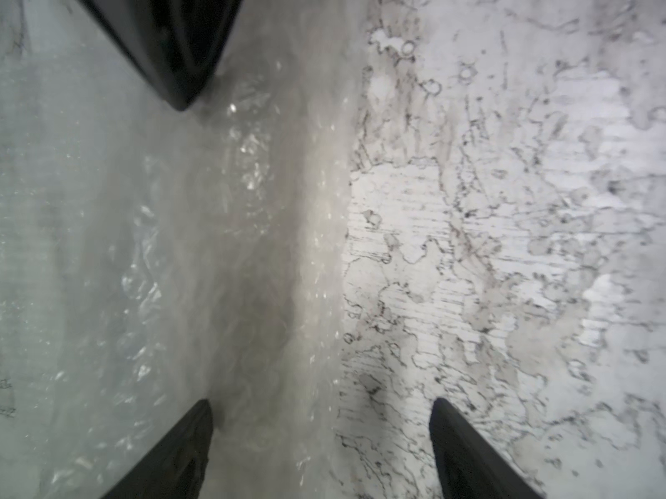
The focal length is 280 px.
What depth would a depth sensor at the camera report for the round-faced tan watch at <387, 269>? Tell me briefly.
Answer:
I don't see a round-faced tan watch.
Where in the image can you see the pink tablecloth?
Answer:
I can't answer that: there isn't a pink tablecloth in the photo.
